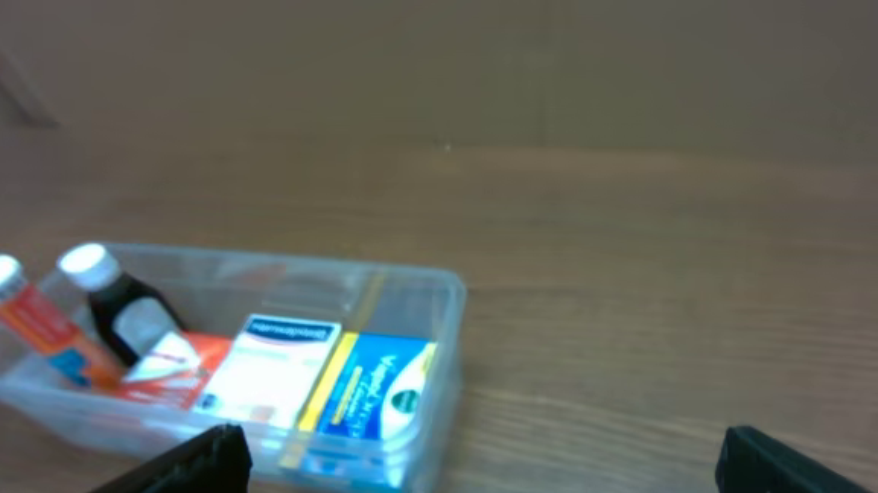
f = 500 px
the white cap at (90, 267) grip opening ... 36 mm.
